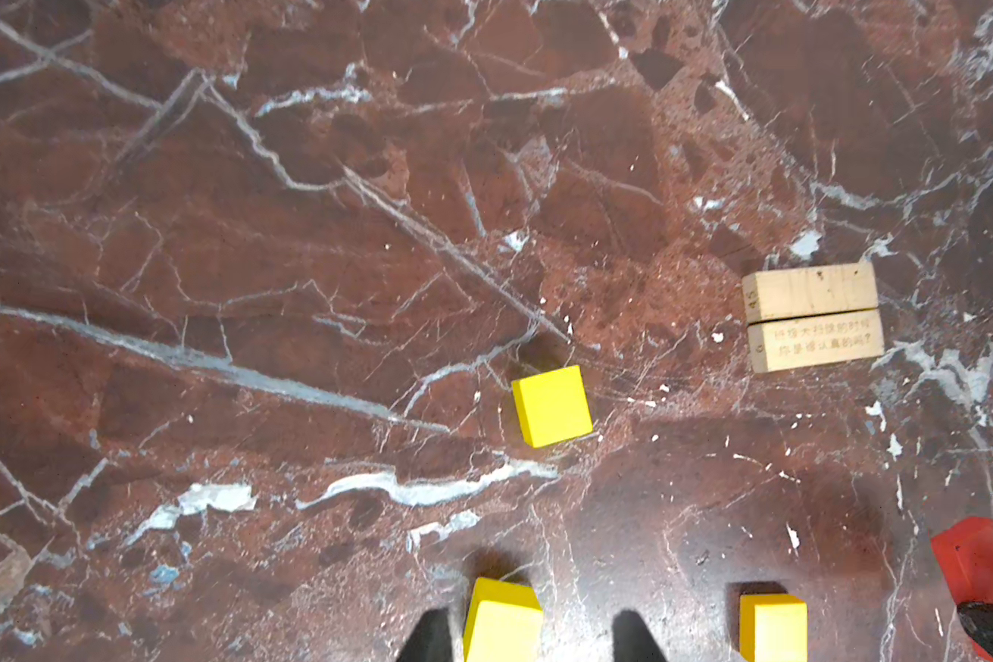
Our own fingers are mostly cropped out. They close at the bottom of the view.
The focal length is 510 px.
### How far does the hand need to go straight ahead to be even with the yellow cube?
90 mm more.

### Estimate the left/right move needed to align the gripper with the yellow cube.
Probably 16 mm left.

